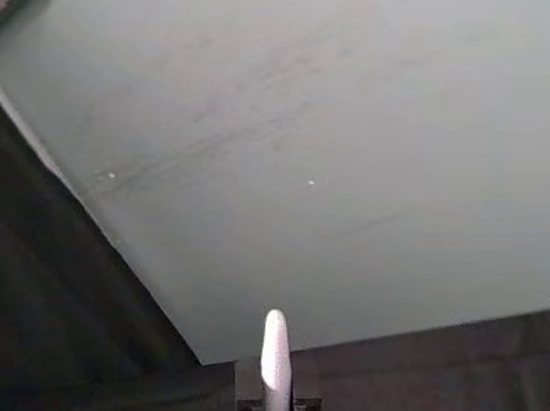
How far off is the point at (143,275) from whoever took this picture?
The point at (143,275) has a depth from the camera of 0.999 meters.
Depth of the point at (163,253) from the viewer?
In camera coordinates, the point at (163,253) has a depth of 0.951 meters.
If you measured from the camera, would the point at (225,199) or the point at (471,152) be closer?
Checking the point at (225,199) against the point at (471,152), the one with less depth is the point at (471,152).
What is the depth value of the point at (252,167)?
The z-distance from the camera to the point at (252,167) is 0.789 meters.
